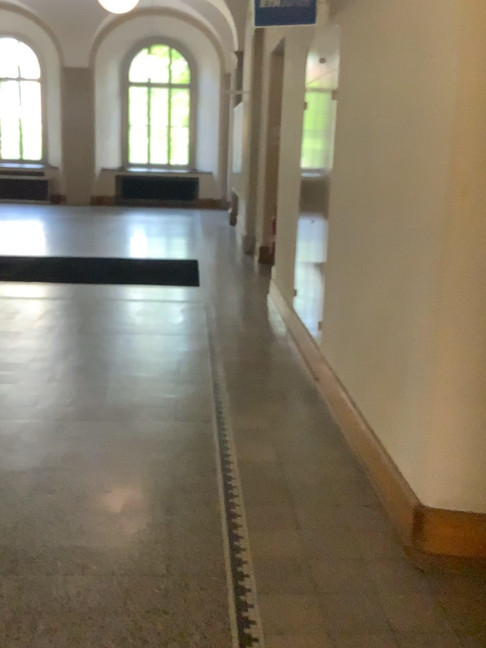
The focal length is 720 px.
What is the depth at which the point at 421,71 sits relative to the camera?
8.59ft

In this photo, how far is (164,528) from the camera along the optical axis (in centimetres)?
281

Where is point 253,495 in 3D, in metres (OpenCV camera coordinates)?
(0.05, 0.73, 3.12)

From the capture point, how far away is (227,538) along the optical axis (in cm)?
277

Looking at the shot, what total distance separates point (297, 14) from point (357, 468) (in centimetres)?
293

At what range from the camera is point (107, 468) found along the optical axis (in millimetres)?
3291

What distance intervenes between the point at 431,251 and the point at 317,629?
4.19 ft

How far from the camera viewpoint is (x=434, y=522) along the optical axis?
2.63m

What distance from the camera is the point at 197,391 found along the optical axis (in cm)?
434

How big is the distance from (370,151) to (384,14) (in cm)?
62

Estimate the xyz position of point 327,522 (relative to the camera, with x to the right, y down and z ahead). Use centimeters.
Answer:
(33, 78, 292)

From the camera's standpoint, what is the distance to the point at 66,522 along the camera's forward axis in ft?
9.25

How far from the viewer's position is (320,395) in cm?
432

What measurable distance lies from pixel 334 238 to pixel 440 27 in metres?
1.96

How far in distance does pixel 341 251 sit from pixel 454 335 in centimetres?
170

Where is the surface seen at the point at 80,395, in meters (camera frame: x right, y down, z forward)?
(-0.95, 0.41, 4.18)

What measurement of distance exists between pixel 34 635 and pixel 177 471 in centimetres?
118

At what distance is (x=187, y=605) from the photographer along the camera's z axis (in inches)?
93.2
